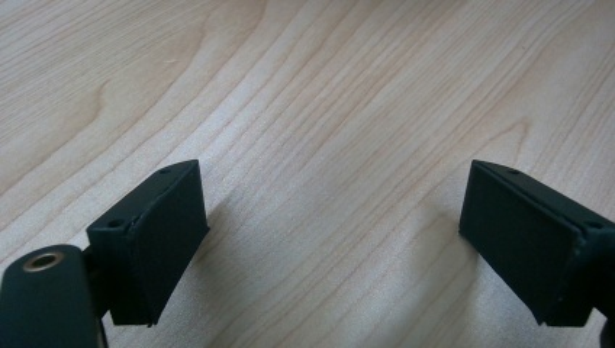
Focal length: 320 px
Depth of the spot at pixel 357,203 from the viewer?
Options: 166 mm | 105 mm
105 mm
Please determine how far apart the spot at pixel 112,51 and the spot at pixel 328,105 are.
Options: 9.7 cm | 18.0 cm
9.7 cm
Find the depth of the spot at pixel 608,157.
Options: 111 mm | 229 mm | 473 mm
111 mm
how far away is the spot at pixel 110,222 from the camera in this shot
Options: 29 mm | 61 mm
61 mm
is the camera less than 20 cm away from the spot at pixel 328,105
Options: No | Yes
Yes
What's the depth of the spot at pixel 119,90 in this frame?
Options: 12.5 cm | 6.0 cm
12.5 cm
